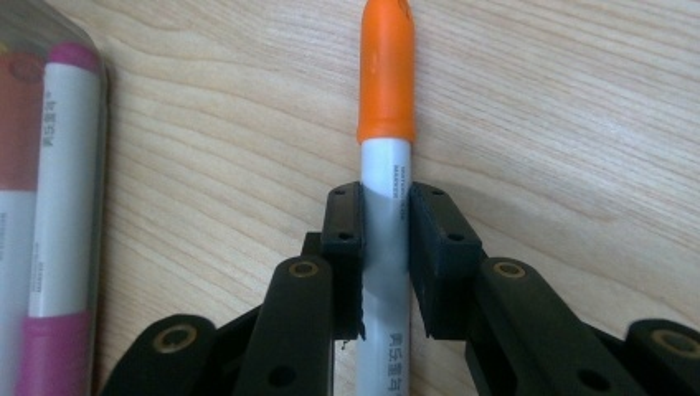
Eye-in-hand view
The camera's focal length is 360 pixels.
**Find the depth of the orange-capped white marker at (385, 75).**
3.6 inches

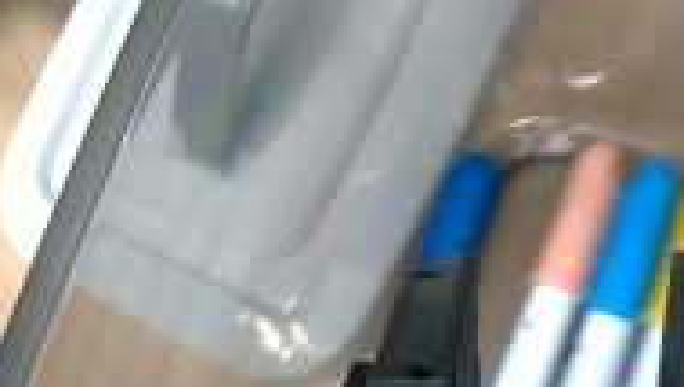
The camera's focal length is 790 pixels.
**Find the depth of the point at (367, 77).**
11.0 inches

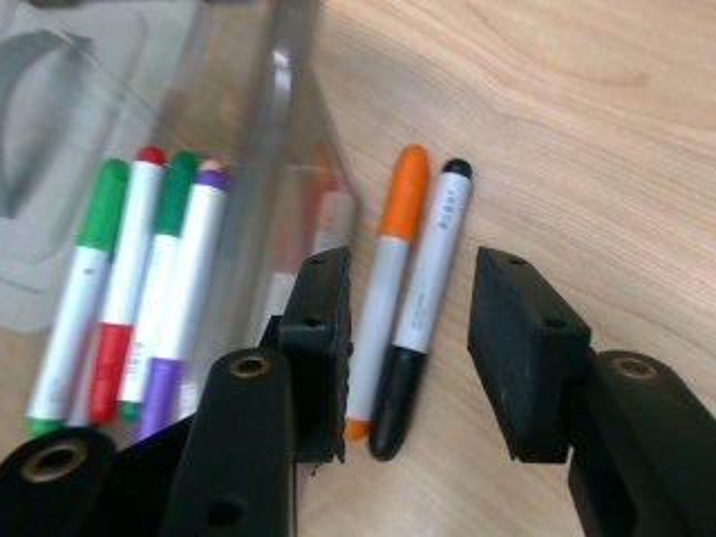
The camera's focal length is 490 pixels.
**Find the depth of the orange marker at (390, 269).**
8.5 inches

